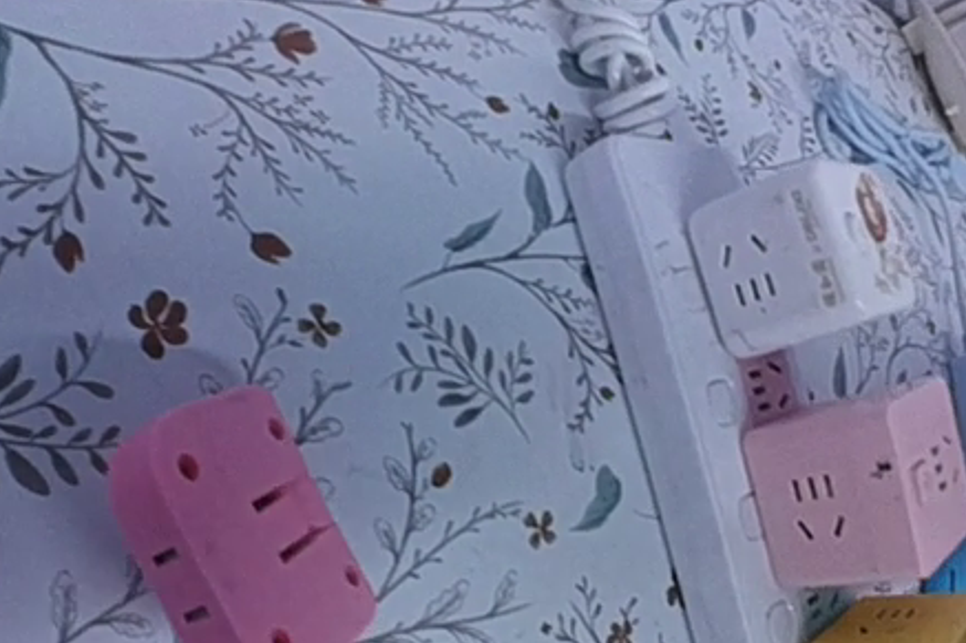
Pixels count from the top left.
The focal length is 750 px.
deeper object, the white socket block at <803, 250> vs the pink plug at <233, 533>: The white socket block
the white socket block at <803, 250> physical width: 6 cm
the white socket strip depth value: 25 cm
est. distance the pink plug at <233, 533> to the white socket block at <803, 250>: 19 cm
